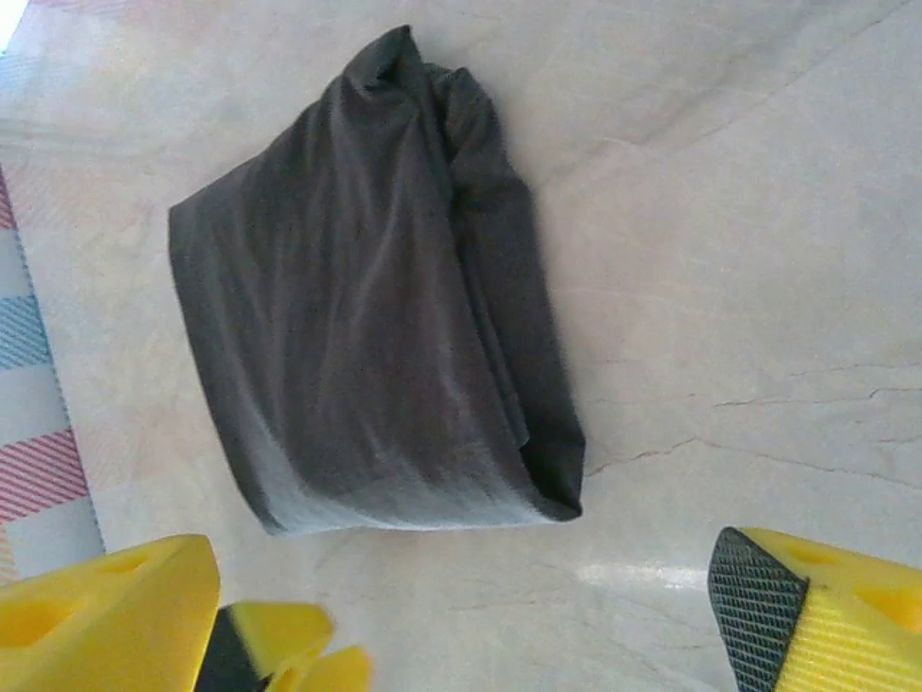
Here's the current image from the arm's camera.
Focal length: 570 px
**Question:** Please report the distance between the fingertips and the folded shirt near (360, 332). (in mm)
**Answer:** 177 millimetres

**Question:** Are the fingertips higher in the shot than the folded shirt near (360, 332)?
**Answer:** no

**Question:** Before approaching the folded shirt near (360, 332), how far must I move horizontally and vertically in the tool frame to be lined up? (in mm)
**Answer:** left: 45 millimetres; down: 35 millimetres

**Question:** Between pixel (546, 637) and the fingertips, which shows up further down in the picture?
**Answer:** pixel (546, 637)

